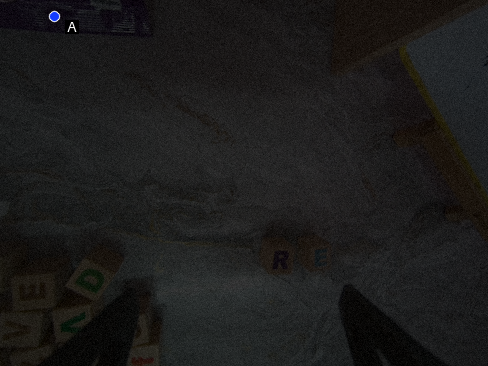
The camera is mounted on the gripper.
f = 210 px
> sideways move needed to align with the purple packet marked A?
left: 6.1 inches
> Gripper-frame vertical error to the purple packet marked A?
up: 4.9 inches
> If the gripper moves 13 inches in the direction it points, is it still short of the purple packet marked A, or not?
no
